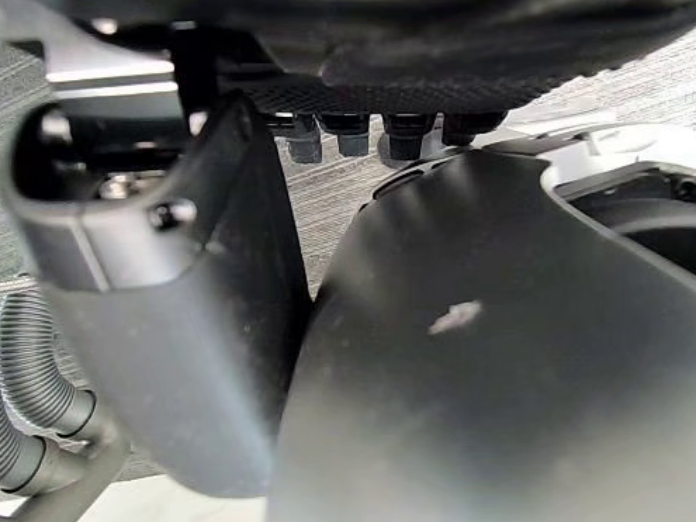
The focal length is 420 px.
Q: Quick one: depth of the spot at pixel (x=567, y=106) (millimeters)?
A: 586 millimeters.
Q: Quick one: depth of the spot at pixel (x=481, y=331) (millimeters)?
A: 63 millimeters.
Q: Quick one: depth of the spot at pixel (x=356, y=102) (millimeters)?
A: 87 millimeters.
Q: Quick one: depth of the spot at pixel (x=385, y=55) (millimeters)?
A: 53 millimeters.
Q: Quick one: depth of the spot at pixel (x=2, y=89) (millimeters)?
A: 750 millimeters.
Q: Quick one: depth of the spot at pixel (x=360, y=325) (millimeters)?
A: 76 millimeters.
